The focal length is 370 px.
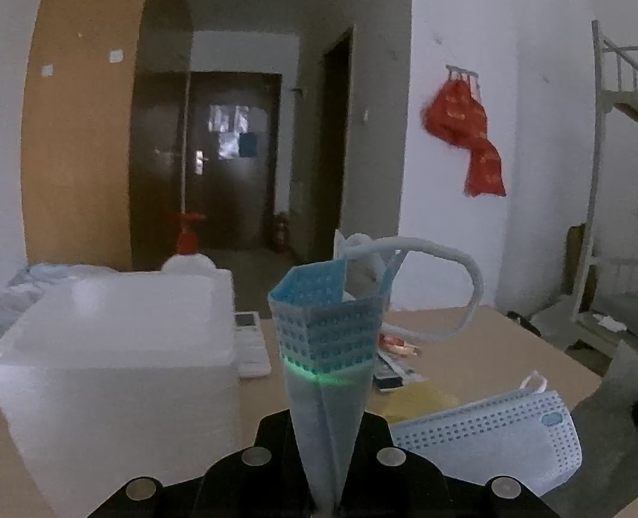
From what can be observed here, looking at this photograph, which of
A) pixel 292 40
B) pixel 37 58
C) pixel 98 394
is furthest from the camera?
pixel 292 40

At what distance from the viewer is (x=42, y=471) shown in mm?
175

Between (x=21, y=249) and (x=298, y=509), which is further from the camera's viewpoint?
(x=21, y=249)

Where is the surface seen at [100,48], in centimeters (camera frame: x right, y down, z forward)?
(-96.9, -96.7, 125.9)

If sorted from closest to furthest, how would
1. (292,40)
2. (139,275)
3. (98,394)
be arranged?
(98,394) < (139,275) < (292,40)

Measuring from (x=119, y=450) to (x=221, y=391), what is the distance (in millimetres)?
84

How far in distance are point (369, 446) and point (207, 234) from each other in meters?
4.108

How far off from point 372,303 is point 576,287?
5.728 feet

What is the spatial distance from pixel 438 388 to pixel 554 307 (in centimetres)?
198.9

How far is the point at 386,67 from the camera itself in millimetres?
1779

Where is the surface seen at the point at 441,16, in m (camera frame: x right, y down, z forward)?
(0.608, -1.235, 1.510)

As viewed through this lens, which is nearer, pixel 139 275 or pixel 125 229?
pixel 139 275

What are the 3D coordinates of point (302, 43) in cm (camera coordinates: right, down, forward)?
(-17.9, -232.0, 351.2)

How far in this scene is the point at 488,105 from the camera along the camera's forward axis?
1.693m

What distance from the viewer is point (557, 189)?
195.6 centimetres

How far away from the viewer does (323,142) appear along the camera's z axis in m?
2.883

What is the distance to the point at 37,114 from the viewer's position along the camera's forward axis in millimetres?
1249

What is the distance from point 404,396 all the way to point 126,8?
1.830 m

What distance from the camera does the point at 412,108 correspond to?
1.613 metres

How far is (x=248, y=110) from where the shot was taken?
3777mm

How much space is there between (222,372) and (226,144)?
155.98 inches

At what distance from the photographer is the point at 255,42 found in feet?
11.735
